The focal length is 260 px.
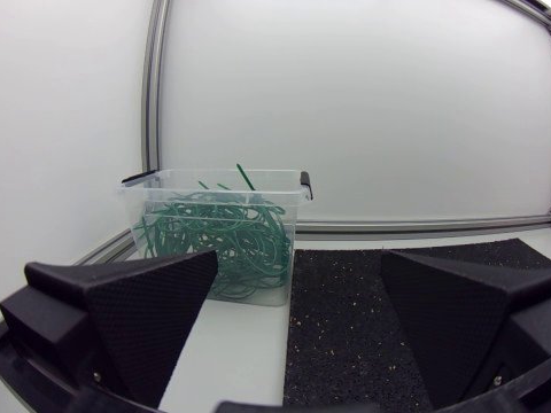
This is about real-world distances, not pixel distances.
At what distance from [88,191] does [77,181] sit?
1.48 inches

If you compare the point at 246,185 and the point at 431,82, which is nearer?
the point at 246,185

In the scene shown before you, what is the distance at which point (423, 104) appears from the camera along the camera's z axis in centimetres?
53.5

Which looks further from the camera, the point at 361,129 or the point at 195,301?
the point at 361,129

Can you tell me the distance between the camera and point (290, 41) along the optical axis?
528mm

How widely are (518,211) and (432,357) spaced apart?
2.939 ft

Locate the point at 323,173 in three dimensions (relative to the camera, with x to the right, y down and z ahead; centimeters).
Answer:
(11.4, -7.8, 61.2)

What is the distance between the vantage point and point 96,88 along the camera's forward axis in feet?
1.29

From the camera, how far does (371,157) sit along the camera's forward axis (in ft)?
1.93

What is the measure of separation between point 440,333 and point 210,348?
283 mm

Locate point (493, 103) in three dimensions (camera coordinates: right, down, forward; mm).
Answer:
(610, -281, 500)

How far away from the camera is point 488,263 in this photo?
15.33 inches

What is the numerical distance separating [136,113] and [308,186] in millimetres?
483

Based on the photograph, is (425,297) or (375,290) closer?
(425,297)

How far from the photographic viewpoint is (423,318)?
0.07m

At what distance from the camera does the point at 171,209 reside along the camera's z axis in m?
0.32

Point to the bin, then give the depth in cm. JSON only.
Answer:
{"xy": [217, 178], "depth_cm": 48.6}

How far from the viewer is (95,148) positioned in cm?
42.6
